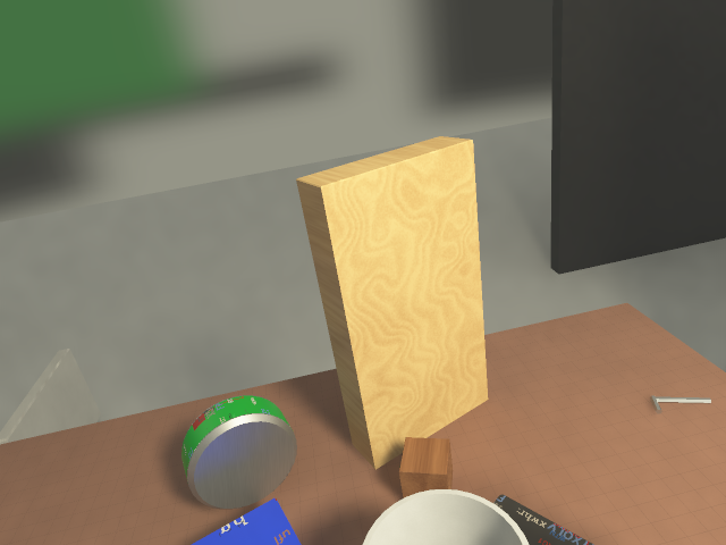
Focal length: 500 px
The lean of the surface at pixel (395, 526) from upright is 9°.
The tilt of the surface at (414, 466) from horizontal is 1°.
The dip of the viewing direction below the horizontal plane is 25°.
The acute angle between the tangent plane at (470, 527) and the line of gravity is 9°.
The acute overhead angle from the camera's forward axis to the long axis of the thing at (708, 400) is 73°.
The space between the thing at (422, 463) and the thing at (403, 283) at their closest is 0.017m.
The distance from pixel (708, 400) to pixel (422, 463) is 0.255m.
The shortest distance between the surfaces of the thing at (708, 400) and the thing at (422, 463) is 0.181m.
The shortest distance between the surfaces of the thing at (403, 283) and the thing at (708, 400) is 0.137m.
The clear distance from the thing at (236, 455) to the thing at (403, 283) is 0.048m.
